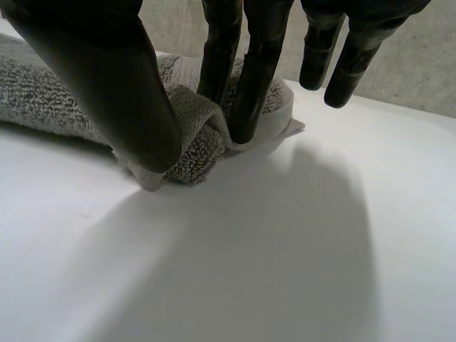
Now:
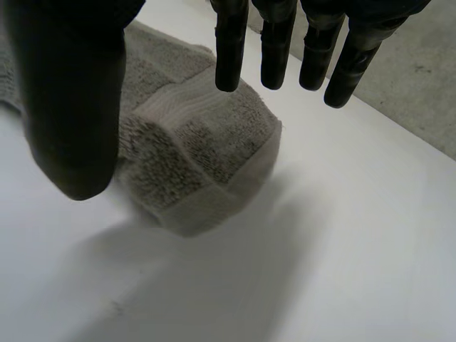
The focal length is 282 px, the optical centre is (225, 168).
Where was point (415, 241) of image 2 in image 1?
out of view
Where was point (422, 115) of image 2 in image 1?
[391, 83]
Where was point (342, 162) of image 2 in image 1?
[376, 149]
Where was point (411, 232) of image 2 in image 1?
out of view
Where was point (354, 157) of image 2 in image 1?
[379, 141]
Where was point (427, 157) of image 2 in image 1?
[420, 118]
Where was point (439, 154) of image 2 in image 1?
[424, 113]
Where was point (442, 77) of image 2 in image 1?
[396, 41]
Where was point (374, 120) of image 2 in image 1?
[355, 102]
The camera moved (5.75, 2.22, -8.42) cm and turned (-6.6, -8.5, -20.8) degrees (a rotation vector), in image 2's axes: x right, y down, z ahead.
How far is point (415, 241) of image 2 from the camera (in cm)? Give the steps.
In image 1: out of view, so can't triangulate
Estimated depth ~ 29.9 cm
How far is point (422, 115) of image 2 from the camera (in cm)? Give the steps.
In image 1: (391, 83)
Lens distortion: small
Corrected for the turn = (391, 83) rotated by (6.6, 8.5, 20.8) degrees = (489, 118)
Shift in x = 489 - 422 = 67 px
Pixels from centre = 489 - 225 = 264 px
Depth = (focal length * move right - pixels from centre * move ahead) / shift = (282 * 5.75 - 264 * (-8.42)) / 67 = (1621.5 - (-2222.88)) / 67 = 3844.38 / 67 = 57.4 cm
